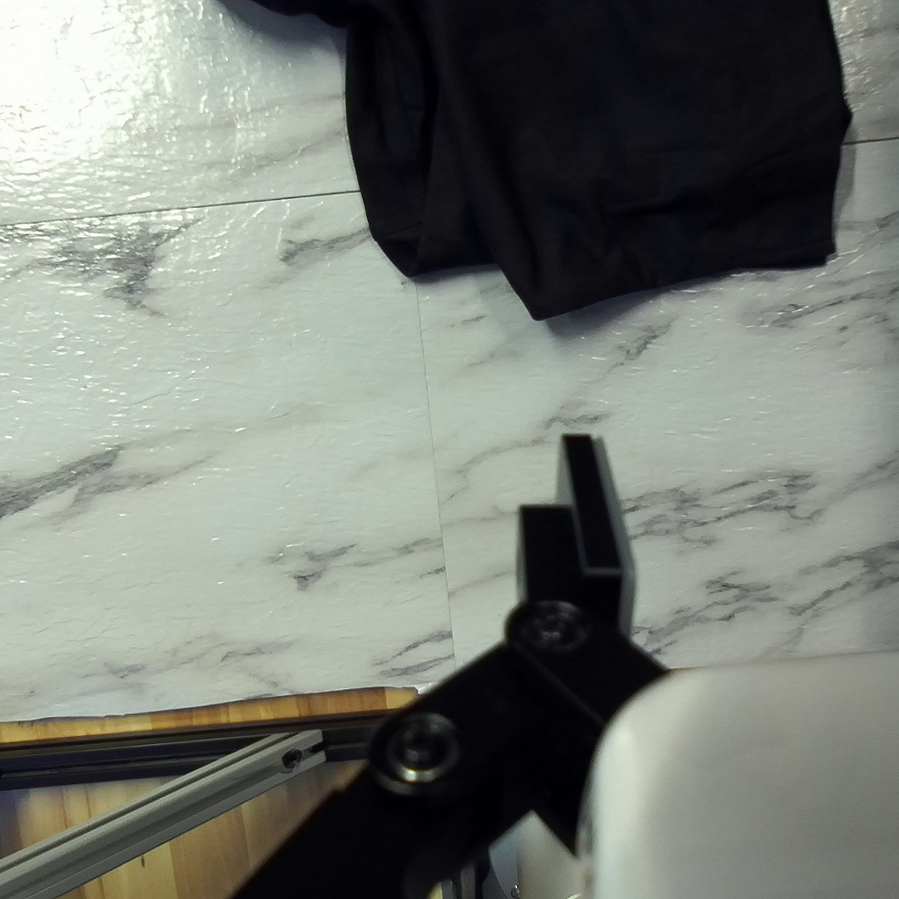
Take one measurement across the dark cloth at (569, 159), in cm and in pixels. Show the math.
Real span ≈ 24.7 cm
Edges: (354, 159), (838, 159)
Span in pixels = 838 - 354 = 484 px
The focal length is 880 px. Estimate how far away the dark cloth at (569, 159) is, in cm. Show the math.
Distance from the camera = focal length * real span / span in pixels = 880 * 24.7 / 484 = 44.9 cm
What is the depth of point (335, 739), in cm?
49.2
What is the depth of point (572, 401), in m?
0.472
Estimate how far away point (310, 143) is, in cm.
45.1
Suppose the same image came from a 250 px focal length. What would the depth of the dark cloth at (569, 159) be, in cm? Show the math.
Distance from the camera = focal length * real span / span in pixels = 250 * 24.7 / 484 = 12.8 cm
